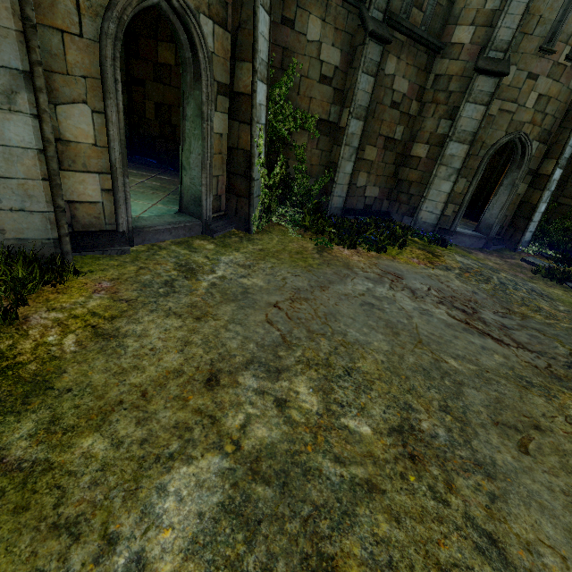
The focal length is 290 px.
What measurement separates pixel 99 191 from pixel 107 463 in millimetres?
4333

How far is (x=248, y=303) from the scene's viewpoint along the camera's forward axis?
175 inches

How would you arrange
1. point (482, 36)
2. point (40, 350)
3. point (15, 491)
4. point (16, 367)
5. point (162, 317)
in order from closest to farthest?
point (15, 491) → point (16, 367) → point (40, 350) → point (162, 317) → point (482, 36)

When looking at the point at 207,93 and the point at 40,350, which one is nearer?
the point at 40,350

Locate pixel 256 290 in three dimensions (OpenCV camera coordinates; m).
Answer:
(-0.51, 0.08, 4.82)

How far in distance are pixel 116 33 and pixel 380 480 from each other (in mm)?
6367

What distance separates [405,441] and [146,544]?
7.45ft

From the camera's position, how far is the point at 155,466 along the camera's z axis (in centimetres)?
219

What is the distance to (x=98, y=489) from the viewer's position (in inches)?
78.7

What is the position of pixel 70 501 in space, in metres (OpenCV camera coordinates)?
(-1.44, 1.44, 1.91)

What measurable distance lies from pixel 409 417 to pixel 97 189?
5665 millimetres

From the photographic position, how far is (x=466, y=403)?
3459 millimetres

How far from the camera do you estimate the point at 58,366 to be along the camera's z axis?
109 inches

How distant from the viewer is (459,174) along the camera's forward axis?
10102 mm

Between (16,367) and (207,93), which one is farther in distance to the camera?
(207,93)

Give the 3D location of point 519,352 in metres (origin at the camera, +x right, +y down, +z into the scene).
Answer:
(3.83, 1.09, 4.68)

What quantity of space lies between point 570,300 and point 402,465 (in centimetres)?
880

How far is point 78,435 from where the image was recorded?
227 cm

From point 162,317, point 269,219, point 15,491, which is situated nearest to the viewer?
point 15,491

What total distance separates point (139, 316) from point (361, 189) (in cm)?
945

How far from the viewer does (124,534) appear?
182 centimetres

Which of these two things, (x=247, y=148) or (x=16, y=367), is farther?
(x=247, y=148)

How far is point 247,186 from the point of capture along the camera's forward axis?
6844 mm
